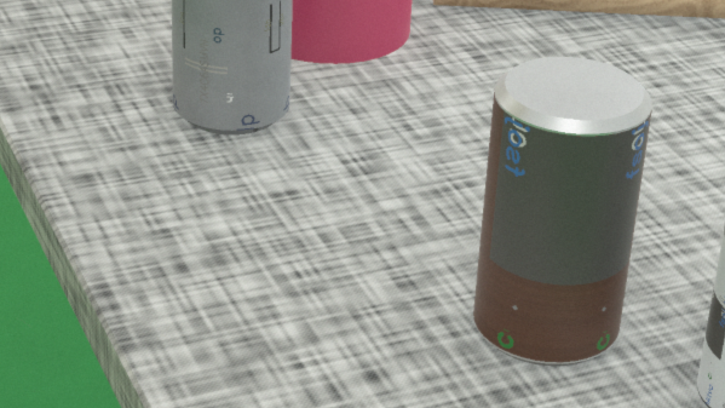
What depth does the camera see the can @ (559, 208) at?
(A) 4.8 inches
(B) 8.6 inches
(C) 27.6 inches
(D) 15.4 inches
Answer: (C) 27.6 inches
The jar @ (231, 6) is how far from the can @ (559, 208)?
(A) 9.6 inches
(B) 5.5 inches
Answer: (A) 9.6 inches
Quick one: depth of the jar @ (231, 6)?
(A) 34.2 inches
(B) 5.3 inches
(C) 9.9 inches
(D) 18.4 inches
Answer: (A) 34.2 inches
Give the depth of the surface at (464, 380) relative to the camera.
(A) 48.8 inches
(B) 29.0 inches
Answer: (B) 29.0 inches
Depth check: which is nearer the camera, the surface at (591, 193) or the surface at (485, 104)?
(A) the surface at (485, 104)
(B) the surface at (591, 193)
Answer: (B) the surface at (591, 193)
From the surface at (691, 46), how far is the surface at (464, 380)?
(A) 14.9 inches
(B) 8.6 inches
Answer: (A) 14.9 inches
